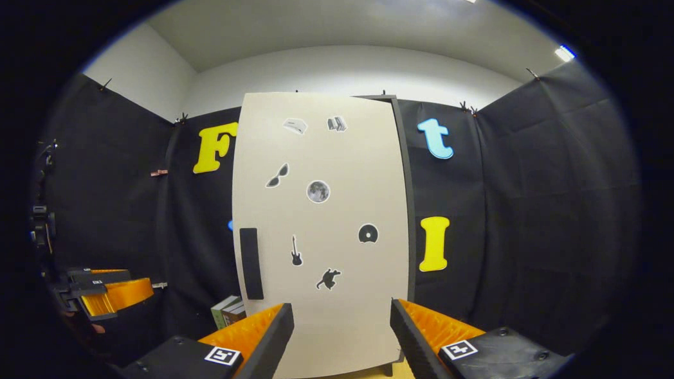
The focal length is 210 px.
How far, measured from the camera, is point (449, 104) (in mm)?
505

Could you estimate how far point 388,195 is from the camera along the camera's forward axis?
0.186 metres

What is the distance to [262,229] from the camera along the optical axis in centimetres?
16.6

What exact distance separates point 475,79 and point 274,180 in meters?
0.906

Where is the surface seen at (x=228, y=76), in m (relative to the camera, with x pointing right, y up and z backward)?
(-0.610, 0.764, -0.901)

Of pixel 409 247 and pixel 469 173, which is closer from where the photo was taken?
pixel 409 247

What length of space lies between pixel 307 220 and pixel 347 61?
28.14 inches

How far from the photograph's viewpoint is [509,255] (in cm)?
31.1

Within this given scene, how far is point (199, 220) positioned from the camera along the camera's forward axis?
413 mm

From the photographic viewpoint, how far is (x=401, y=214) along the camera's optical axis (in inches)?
7.17

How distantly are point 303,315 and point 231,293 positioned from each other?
0.346 m

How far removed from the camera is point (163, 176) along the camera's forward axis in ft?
1.414

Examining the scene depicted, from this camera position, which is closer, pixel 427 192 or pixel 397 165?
pixel 397 165

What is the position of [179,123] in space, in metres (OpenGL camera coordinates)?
(-0.478, 0.247, -0.467)

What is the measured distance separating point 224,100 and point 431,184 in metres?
1.034

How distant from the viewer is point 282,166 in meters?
0.179

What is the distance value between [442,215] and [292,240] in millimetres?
366

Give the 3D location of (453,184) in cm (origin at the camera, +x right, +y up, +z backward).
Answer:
(27.0, 2.1, -42.7)

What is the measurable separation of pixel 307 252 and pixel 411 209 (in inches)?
4.12

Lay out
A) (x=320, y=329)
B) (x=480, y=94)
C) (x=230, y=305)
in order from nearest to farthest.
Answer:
(x=320, y=329) → (x=230, y=305) → (x=480, y=94)

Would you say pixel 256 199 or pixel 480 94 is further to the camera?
pixel 480 94

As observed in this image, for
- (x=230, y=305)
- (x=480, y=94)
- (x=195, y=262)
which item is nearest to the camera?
(x=230, y=305)

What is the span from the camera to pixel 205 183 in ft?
1.427
